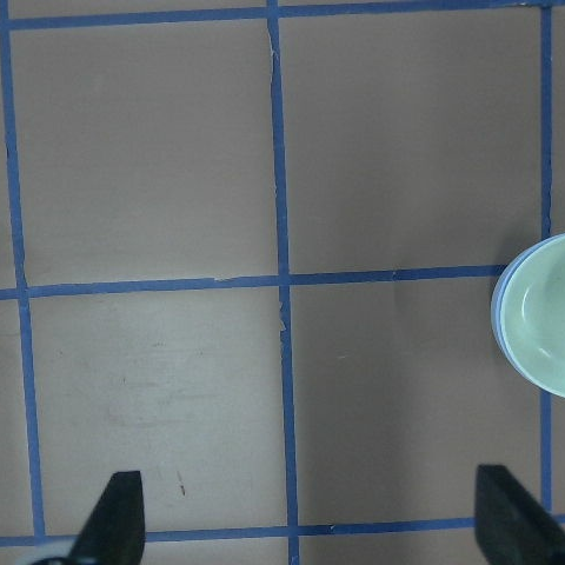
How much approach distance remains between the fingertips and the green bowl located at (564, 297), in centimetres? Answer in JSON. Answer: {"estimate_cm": 33.6}
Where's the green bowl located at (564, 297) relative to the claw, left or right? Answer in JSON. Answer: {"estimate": "right"}
